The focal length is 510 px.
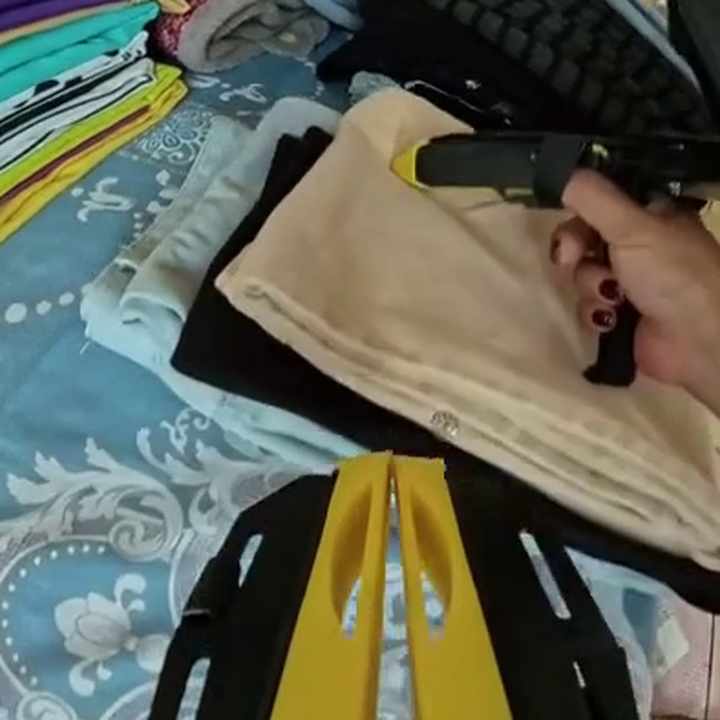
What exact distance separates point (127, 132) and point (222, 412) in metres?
0.398

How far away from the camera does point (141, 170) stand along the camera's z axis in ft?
1.745

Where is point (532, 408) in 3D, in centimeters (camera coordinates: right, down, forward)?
(10.2, 2.6, 29.1)

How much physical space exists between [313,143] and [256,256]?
217mm

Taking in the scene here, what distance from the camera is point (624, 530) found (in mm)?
319

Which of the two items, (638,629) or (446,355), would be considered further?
(638,629)

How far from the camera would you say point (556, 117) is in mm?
611

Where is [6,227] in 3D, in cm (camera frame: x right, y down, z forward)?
(-33.5, -14.3, 42.7)

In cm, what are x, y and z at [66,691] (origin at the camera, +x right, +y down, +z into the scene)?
(-18.7, 19.0, 23.9)

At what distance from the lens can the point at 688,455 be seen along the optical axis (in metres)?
0.316

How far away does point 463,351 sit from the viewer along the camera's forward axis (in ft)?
0.986

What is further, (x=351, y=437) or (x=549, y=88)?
(x=549, y=88)

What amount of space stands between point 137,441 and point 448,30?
0.597 m

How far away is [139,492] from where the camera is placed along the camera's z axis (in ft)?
1.082

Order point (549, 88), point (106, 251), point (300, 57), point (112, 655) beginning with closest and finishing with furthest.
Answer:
point (112, 655)
point (106, 251)
point (549, 88)
point (300, 57)

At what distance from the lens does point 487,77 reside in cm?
61.9

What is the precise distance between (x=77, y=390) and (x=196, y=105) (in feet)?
1.460

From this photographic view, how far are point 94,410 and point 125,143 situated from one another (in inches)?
14.07

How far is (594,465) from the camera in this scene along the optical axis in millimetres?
302

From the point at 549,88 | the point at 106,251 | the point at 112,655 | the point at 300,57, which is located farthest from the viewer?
the point at 300,57

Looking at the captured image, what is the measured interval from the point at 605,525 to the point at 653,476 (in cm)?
5.2

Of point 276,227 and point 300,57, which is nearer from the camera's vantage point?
point 276,227

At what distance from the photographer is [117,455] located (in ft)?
1.118
